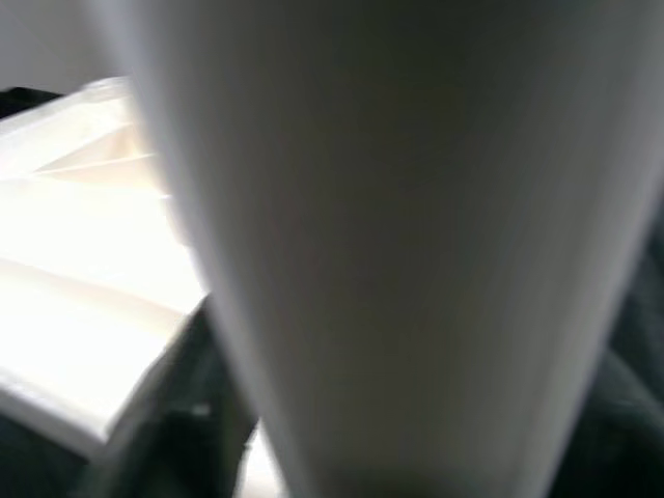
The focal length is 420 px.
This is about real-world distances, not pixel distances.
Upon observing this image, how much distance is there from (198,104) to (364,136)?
2.3cm

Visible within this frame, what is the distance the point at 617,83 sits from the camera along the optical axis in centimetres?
5.2

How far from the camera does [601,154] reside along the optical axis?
0.06m

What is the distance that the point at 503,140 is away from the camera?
0.05 meters

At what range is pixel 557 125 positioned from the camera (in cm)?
4.9

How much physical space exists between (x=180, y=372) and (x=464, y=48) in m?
0.06

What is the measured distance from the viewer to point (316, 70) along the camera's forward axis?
4.6cm

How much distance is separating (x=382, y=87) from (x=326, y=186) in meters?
0.01

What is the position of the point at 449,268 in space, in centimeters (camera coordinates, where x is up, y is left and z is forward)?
(-0.3, -1.5, 5.2)

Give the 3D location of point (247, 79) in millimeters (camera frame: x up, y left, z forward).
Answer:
(19, 10, 49)

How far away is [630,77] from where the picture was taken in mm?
54

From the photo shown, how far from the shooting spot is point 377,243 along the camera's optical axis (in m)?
0.05

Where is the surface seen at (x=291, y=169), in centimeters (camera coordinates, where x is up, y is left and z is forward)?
(0.9, 0.5, 5.1)

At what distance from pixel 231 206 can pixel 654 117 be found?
0.212ft

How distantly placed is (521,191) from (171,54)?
0.05m

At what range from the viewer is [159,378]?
0.06 meters

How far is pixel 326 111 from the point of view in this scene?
47mm

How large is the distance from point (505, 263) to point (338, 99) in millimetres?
29
